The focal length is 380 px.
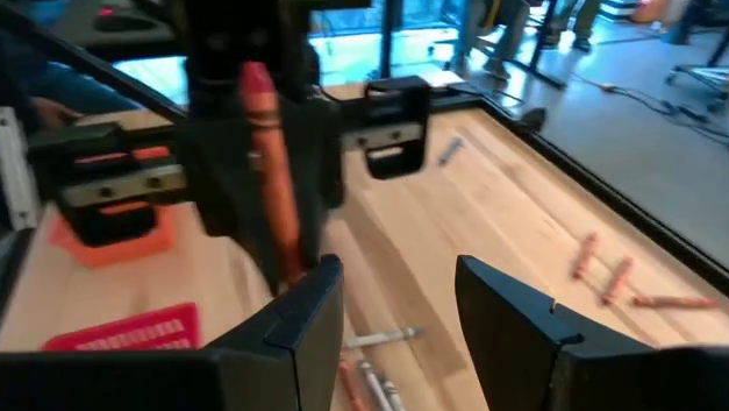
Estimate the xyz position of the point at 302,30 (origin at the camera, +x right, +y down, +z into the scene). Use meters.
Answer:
(-0.030, -0.084, 0.182)

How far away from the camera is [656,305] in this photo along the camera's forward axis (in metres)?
0.403

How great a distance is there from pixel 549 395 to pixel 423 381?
304mm

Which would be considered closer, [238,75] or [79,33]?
[238,75]

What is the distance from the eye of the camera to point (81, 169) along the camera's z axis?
0.539 ft

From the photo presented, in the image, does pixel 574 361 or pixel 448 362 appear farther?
pixel 448 362

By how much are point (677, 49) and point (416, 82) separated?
496.3cm

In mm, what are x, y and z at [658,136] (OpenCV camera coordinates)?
(1968, -459, 2464)

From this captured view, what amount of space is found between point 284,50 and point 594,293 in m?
0.415

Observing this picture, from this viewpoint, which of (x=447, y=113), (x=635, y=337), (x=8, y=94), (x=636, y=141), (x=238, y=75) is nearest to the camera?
(x=238, y=75)

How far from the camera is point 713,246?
172.3cm

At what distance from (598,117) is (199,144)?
3.111 m

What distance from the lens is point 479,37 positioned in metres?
2.858

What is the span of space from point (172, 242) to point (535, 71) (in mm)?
3443

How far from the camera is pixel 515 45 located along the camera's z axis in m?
2.851

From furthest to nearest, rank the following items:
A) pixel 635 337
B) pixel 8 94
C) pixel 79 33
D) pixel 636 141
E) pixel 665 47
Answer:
pixel 665 47 → pixel 636 141 → pixel 79 33 → pixel 8 94 → pixel 635 337

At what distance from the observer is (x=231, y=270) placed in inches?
16.75

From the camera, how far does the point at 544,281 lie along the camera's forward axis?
42.6 cm

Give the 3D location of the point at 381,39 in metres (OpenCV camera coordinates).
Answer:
(0.122, -1.153, 2.606)

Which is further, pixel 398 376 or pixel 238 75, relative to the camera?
pixel 398 376

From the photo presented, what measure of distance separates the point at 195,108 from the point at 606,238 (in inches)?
19.88

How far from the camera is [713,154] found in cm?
231.6

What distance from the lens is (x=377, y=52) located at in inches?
122.97
